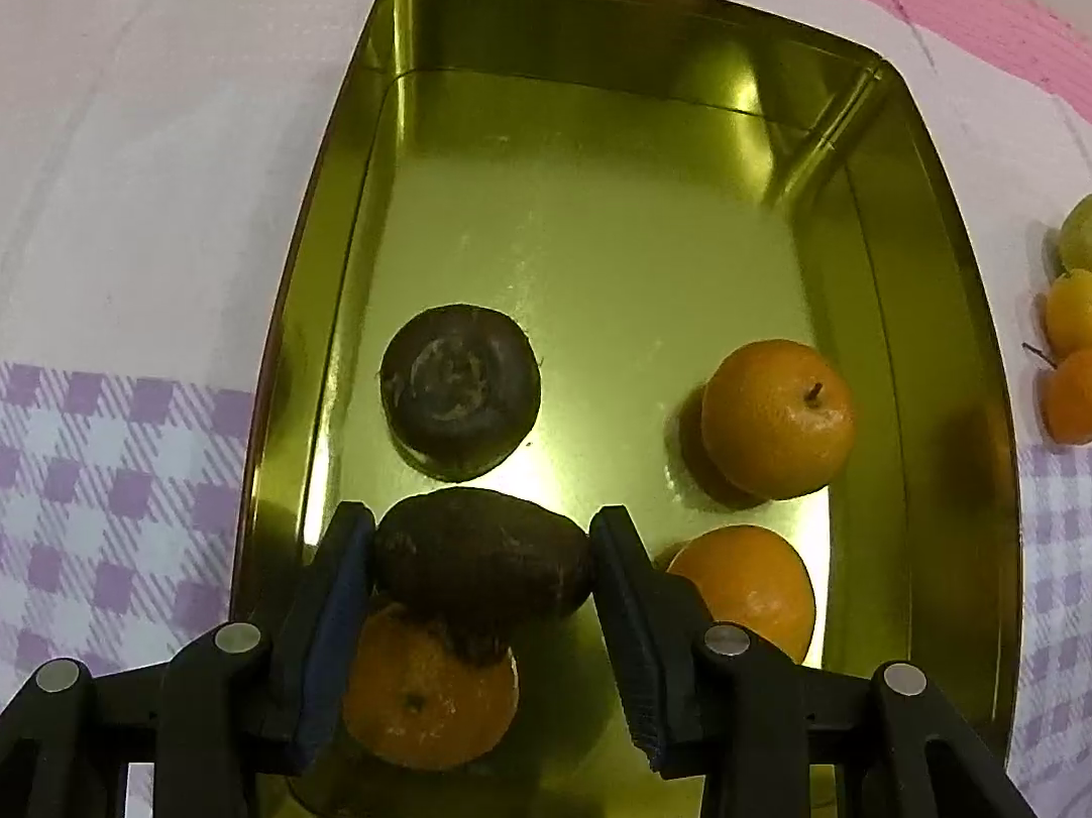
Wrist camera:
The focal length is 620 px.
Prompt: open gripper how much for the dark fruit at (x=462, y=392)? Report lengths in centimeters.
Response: 3.7 cm

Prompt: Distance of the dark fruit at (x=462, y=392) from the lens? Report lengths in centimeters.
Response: 13.9 cm

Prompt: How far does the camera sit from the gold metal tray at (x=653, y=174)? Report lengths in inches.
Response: 7.6 in

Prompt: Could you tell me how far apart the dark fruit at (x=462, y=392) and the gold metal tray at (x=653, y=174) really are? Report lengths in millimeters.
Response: 106 mm

